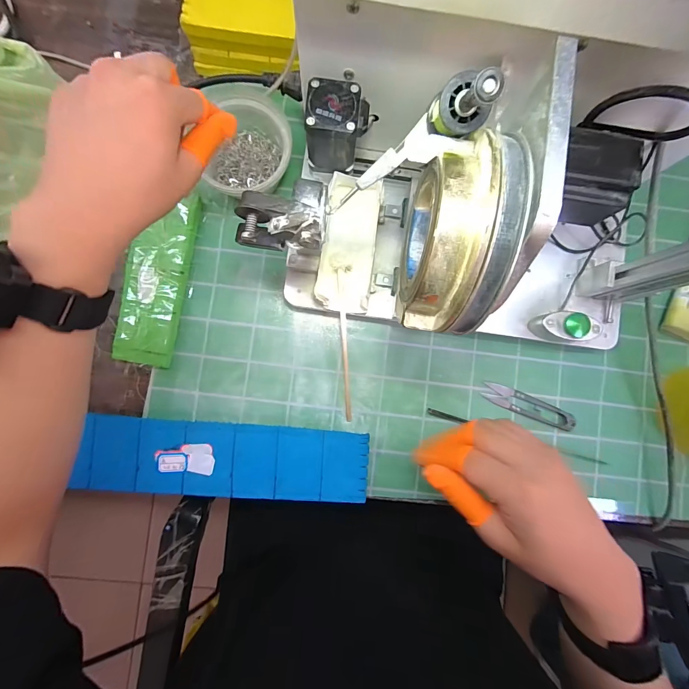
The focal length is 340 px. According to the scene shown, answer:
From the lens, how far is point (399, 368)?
1.180ft

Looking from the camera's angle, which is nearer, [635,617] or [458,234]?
[458,234]

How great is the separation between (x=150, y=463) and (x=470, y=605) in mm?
331

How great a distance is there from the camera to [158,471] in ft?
1.041

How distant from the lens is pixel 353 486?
12.86 inches

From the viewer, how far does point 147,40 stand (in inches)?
14.56

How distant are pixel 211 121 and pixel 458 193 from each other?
20.0 cm

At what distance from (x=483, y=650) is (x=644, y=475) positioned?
0.245m

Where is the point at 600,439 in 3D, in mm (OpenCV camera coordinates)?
(274, 102, 362)

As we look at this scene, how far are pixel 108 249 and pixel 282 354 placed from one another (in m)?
0.176

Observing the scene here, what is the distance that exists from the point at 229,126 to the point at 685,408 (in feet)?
1.639

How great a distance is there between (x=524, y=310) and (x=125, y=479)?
1.400ft

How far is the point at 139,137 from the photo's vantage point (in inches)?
8.10

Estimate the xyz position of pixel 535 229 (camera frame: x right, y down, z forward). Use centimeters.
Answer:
(9.2, -5.5, 16.3)

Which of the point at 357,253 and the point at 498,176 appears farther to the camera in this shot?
the point at 357,253

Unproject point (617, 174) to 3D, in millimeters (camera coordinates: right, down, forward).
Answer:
(202, -126, 249)

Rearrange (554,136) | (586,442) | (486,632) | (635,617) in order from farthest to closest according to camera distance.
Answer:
(586,442) > (486,632) > (635,617) > (554,136)

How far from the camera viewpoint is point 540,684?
0.910ft

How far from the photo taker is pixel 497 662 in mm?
295

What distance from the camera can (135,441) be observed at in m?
0.319

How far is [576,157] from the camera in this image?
0.249 m

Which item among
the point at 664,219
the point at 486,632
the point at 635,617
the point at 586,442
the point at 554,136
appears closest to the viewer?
the point at 554,136
